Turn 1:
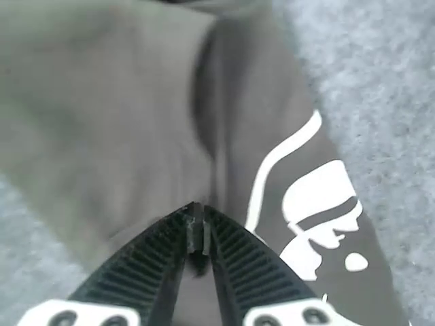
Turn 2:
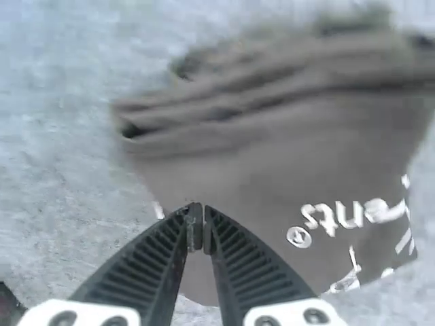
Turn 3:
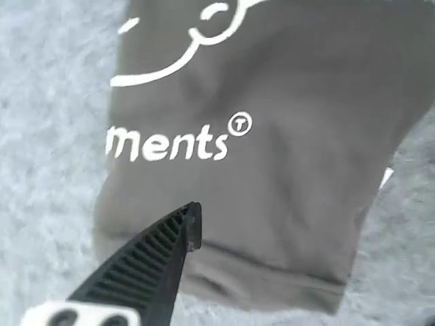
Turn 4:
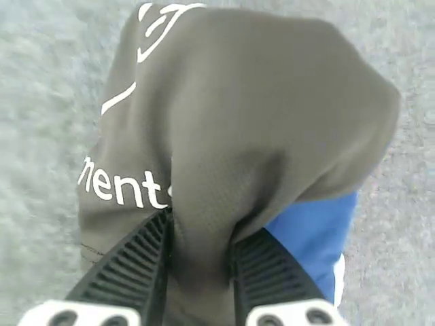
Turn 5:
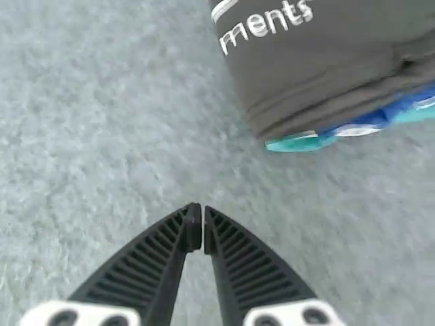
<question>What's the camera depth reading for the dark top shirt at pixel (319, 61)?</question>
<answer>Roughly 7.1 inches.</answer>
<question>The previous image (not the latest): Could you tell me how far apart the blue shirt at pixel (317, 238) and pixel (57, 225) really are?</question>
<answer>Roughly 7.3 inches.</answer>
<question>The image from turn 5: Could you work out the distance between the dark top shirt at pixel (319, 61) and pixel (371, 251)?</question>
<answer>Roughly 6.1 inches.</answer>
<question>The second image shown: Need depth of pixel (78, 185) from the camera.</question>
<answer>Roughly 7.6 inches.</answer>
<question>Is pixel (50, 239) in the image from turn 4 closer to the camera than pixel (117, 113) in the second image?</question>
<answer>No.</answer>
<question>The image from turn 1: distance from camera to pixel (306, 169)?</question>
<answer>Roughly 5.1 inches.</answer>
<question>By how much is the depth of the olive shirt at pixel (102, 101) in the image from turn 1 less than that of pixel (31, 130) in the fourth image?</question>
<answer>4.1 inches.</answer>
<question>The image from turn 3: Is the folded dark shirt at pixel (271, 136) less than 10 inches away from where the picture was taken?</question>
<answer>Yes.</answer>
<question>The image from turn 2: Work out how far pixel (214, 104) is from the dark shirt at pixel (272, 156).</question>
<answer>Roughly 1.7 inches.</answer>
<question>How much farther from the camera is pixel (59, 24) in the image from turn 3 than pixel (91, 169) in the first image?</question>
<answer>1.5 inches.</answer>
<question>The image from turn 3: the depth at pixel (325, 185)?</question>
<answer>Roughly 6.5 inches.</answer>
